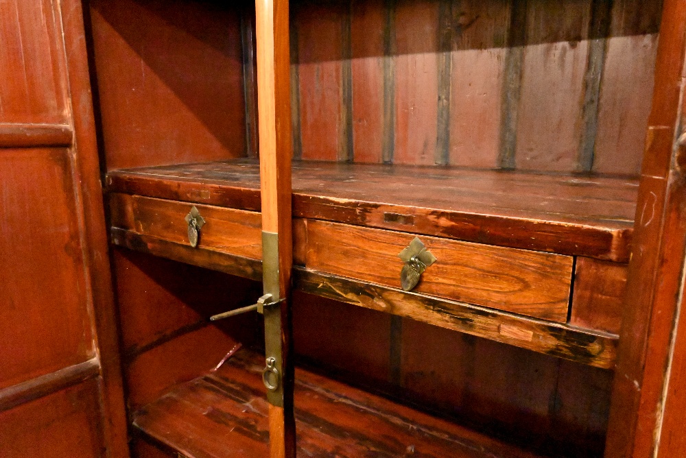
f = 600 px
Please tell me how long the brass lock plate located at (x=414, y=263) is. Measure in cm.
around 7.4cm
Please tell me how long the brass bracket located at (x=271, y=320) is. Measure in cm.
around 26.9cm
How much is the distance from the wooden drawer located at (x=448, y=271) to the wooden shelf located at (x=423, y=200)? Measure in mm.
around 116mm
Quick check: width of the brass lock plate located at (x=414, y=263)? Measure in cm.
around 4.5cm
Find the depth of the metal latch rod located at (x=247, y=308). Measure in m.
around 0.912m
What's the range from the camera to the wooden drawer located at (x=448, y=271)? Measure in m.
around 0.829m
